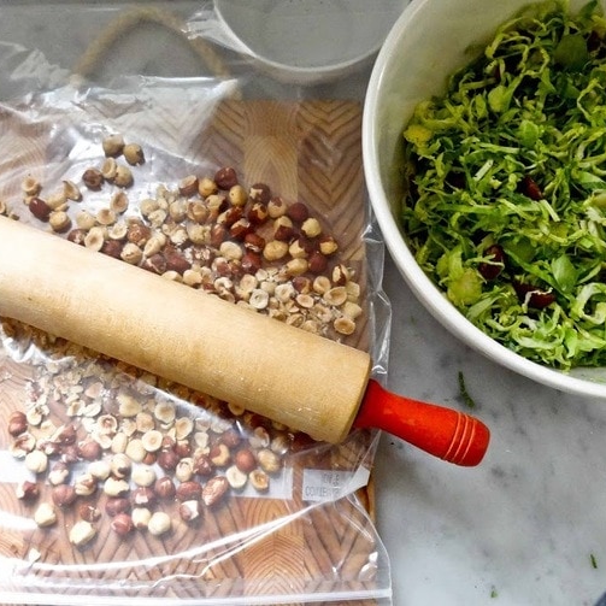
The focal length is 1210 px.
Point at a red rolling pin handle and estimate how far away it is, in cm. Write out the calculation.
Location: (424, 425)
Edges: (362, 401), (487, 448)
Span in the image = sqrt((487 - 362)^2 + (448 - 401)^2) = 134 px
Physical span: about 8.0 cm
Distance = focal length * physical span / span in the image = 1210 * 8.0 / 134 = 72.2 cm
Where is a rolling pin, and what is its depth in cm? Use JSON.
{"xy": [171, 330], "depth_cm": 72.3}
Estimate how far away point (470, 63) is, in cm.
76.2
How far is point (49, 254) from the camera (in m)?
0.738
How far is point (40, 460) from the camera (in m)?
0.753
